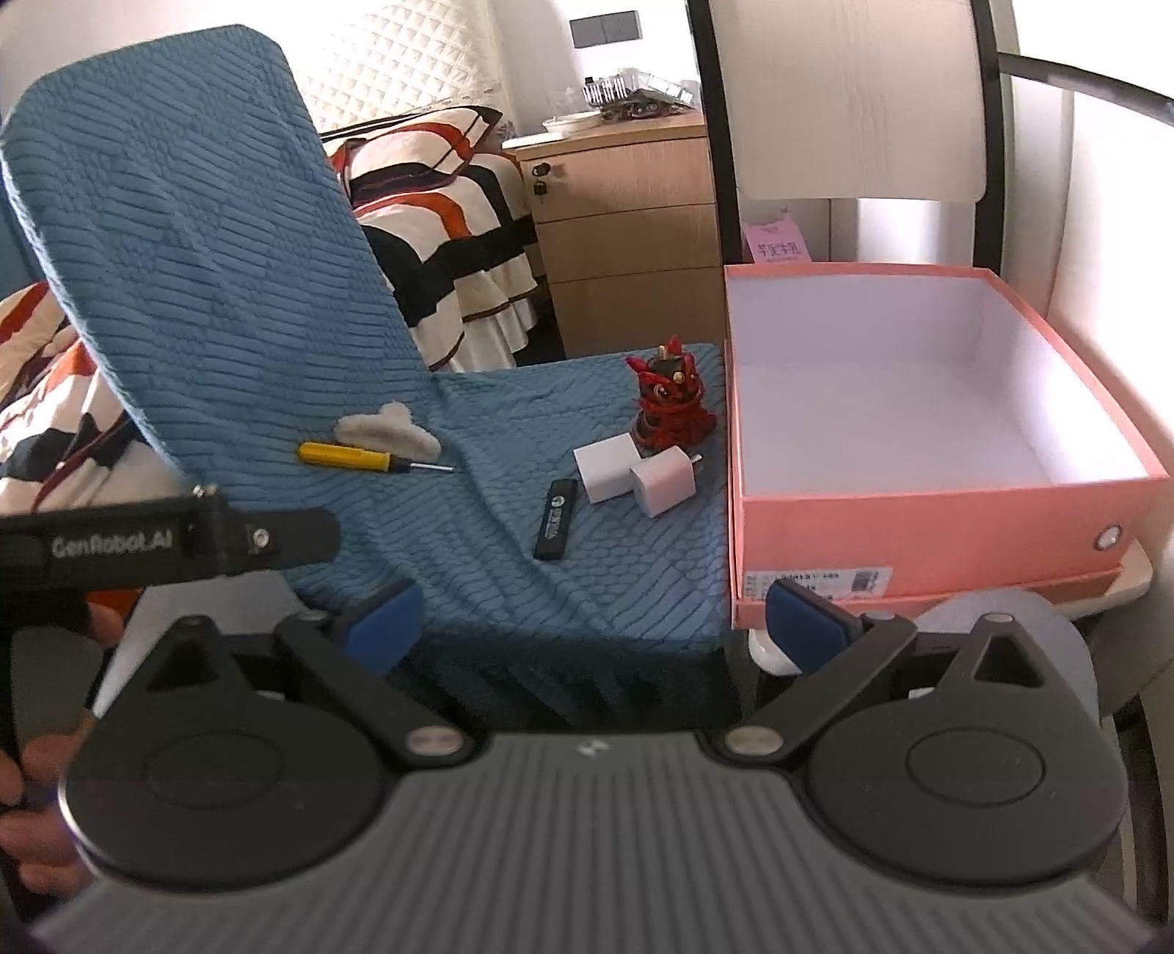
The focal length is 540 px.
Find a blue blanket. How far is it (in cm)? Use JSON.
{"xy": [514, 470], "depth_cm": 51.2}
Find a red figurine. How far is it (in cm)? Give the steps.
Pixel: (668, 403)
Endpoints: (639, 409), (704, 385)
Span in the image = sqrt((704 - 639)**2 + (409 - 385)**2) = 69 px
Real span ~ 5.9 cm
Depth = focal length * real span / span in the image = 540 * 5.9 / 69 = 46.2 cm
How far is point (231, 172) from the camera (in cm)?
36.7
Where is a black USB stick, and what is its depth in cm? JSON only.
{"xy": [555, 527], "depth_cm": 43.4}
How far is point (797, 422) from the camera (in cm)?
48.5
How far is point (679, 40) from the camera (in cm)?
108.3
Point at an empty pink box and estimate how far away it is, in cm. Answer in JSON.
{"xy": [918, 514], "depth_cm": 24.9}
